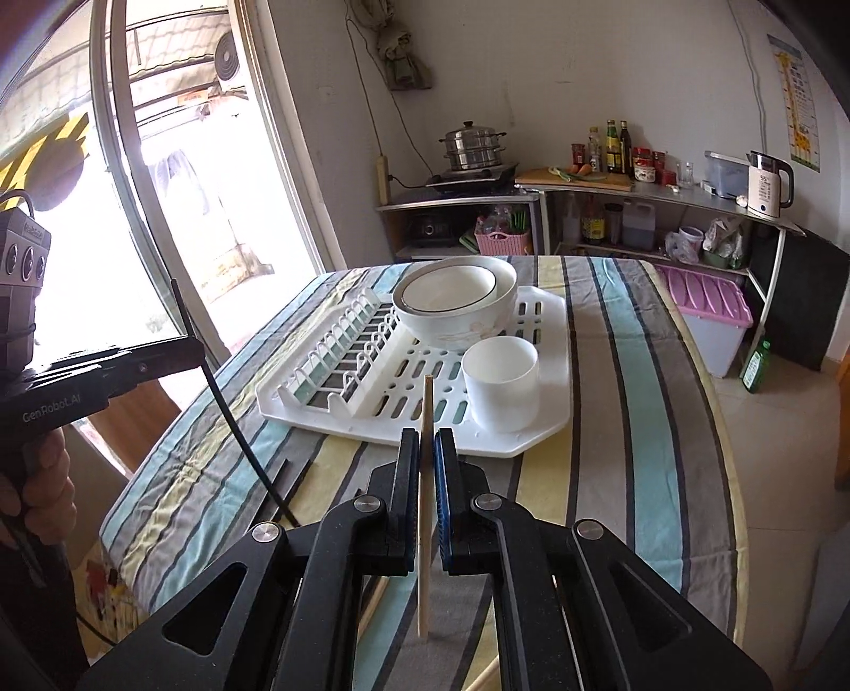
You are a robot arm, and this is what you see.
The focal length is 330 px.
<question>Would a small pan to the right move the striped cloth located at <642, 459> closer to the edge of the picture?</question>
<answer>No.</answer>
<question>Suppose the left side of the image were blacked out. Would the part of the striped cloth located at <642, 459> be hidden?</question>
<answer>No.</answer>
